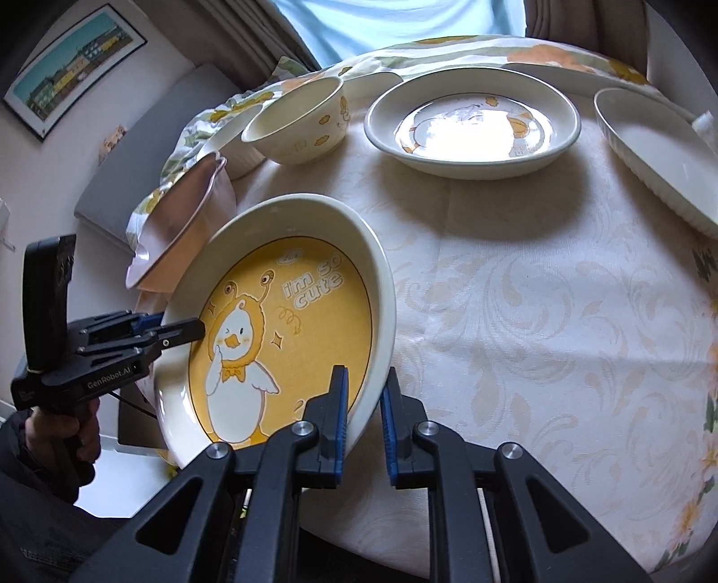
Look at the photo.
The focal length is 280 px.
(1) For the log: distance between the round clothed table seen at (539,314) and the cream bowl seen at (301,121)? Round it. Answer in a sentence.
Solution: That's roughly 23 cm.
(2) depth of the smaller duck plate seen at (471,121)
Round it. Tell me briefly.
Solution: About 19 cm from the camera.
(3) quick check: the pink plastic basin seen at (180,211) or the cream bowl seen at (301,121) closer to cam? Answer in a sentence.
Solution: The cream bowl is closest.
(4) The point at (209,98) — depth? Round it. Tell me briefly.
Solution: Approximately 99 cm.
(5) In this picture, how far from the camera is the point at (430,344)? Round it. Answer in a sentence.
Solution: The depth is 14 cm.
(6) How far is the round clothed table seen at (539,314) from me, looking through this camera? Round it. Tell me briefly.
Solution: Approximately 12 cm.
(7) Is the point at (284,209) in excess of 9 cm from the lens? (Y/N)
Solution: Y
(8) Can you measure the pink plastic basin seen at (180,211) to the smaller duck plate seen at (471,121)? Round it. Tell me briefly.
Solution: Somewhere around 36 cm.
